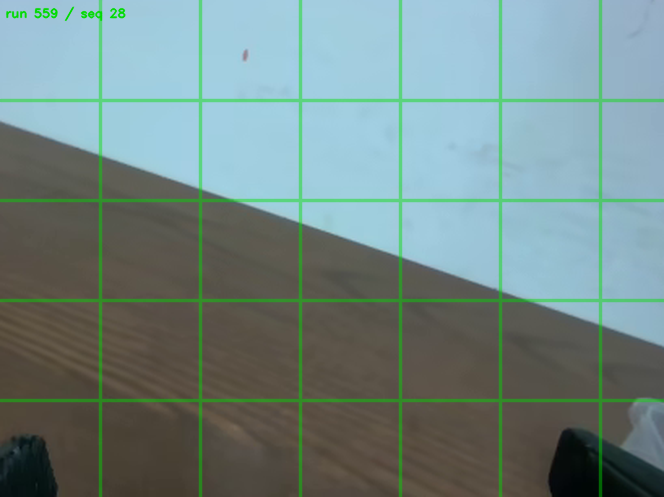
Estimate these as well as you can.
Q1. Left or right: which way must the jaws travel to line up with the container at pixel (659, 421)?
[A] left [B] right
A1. B

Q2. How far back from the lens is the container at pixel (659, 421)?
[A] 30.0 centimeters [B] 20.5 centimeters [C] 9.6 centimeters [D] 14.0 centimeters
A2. A

